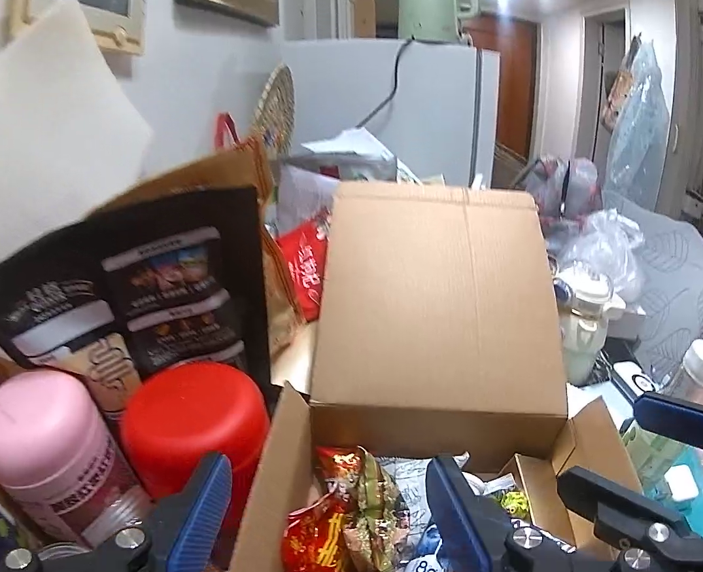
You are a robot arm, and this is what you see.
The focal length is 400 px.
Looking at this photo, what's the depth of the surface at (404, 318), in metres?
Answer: Depth: 0.355 m.
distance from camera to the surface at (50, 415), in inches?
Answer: Roughly 8.1 in from the viewpoint.
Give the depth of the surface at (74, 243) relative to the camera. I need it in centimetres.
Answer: I'd estimate 22.4 cm.
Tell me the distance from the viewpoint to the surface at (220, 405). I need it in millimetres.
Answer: I'd estimate 232 mm.
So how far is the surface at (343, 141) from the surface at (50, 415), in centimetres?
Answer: The distance is about 61.9 cm.
